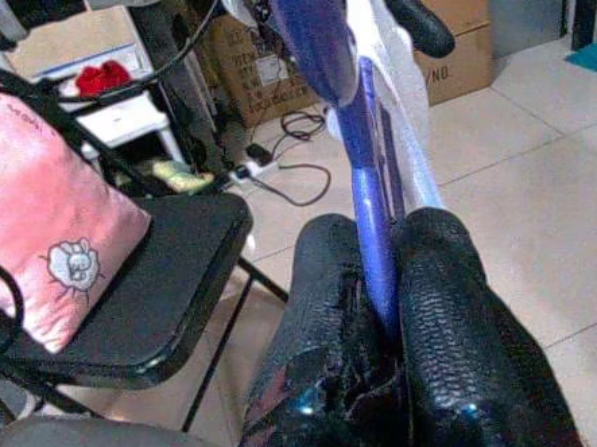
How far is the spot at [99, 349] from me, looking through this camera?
approximately 0.808 m
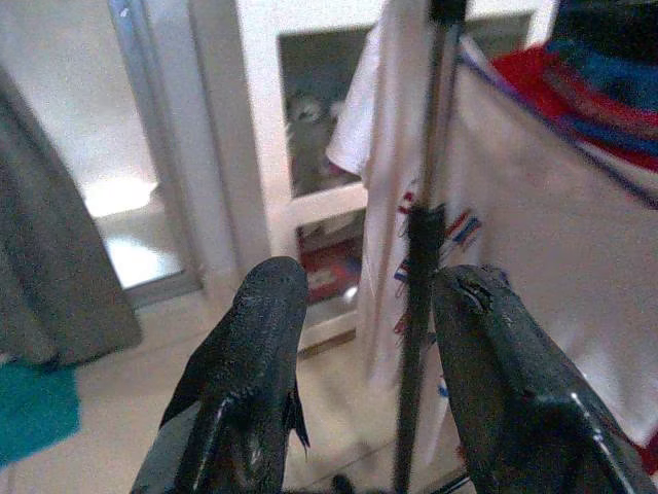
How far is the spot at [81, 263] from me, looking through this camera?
approximately 0.935 m
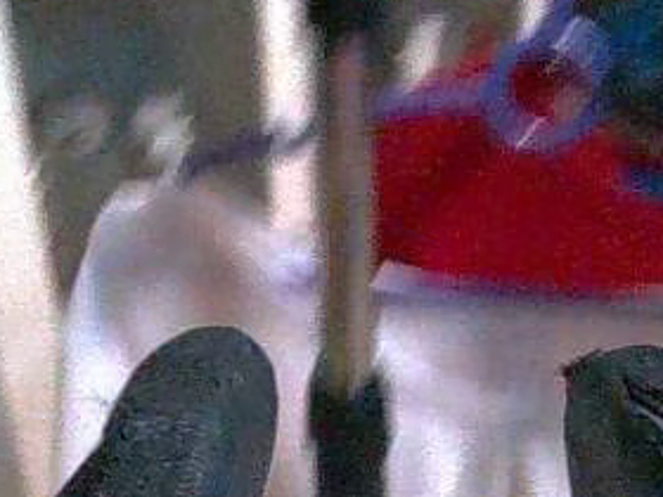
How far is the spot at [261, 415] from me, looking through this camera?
approximately 0.090 m
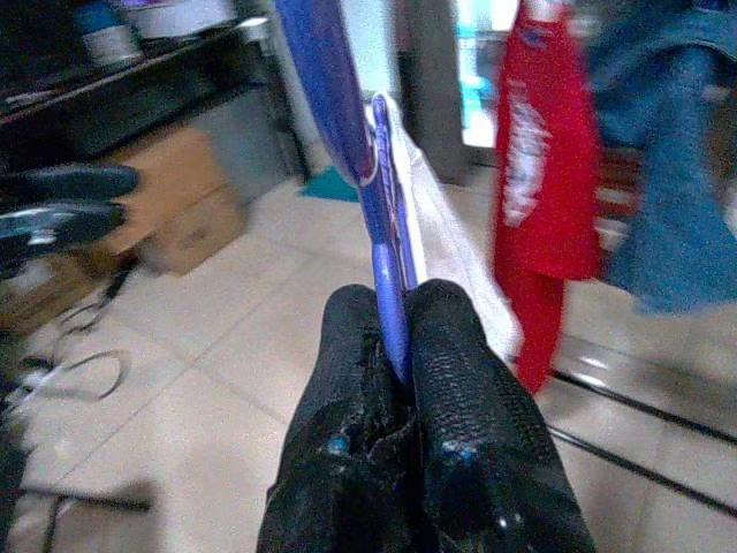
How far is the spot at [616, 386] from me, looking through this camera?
approximately 1.016 m
